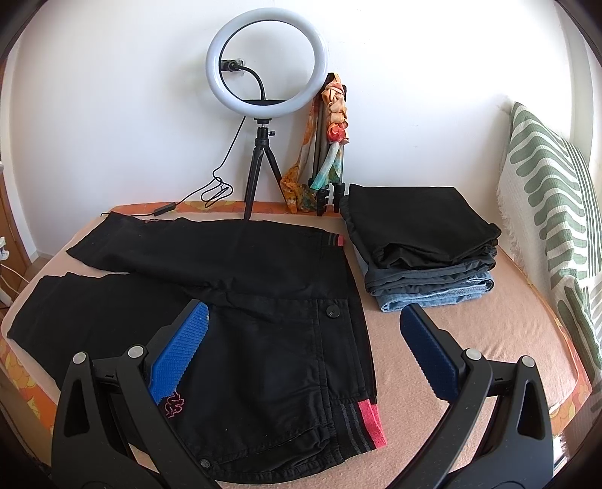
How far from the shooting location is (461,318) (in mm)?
265

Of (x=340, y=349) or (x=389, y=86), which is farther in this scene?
(x=389, y=86)

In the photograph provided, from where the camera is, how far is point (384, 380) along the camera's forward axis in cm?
20.0

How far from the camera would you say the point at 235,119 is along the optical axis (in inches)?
19.13

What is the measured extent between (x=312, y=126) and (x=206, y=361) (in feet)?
1.523

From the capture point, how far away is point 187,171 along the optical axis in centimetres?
55.2

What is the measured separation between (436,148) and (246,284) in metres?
0.553

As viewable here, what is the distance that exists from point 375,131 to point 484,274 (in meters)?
0.392

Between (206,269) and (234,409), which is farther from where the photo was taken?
(206,269)

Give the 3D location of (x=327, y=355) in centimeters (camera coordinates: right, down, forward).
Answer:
(2.8, 12.6, 22.6)

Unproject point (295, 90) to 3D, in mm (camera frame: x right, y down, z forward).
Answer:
(-13, -332, 447)

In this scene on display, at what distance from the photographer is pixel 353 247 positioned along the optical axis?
1.377 feet

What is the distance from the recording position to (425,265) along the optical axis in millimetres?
276

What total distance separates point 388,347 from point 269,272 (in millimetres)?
190

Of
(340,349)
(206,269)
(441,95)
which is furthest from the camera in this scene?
(441,95)

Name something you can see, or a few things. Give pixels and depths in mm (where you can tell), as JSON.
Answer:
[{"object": "tripod", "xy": [261, 143], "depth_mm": 466}, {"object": "striped pillow", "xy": [545, 210]}, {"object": "pants", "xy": [263, 301], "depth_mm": 284}]

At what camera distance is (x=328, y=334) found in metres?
0.249

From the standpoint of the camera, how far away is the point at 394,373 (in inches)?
8.12
